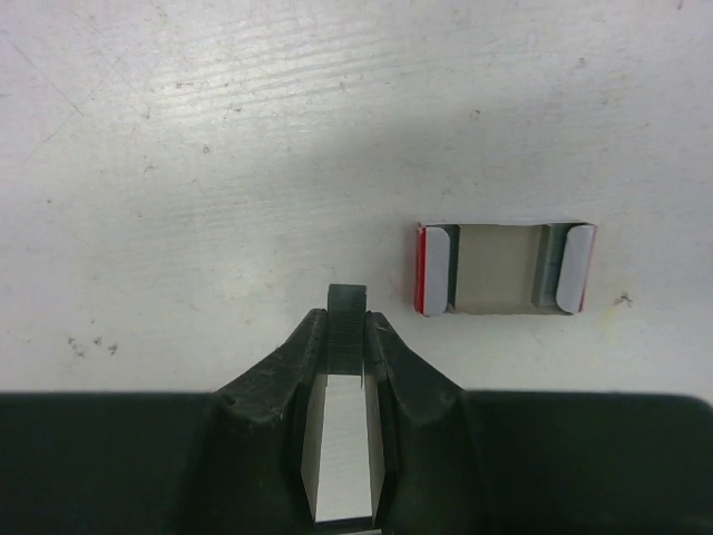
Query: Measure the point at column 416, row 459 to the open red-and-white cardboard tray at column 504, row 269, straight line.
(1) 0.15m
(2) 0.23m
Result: (1)
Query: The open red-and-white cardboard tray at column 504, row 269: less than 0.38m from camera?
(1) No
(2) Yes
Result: (2)
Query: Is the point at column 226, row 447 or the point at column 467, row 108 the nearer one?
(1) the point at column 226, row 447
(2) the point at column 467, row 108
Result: (1)
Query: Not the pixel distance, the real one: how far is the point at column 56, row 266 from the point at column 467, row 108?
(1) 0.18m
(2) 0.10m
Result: (1)
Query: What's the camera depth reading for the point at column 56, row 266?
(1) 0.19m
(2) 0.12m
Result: (1)
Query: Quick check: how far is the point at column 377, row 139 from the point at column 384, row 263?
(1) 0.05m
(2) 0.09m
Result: (1)
